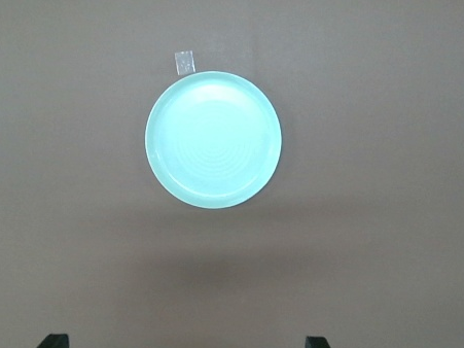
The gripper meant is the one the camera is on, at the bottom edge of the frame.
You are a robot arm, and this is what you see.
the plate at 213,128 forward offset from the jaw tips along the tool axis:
15.7 inches.
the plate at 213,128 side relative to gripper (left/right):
Right.
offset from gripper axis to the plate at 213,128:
0.4 inches to the right, 4.7 inches up.
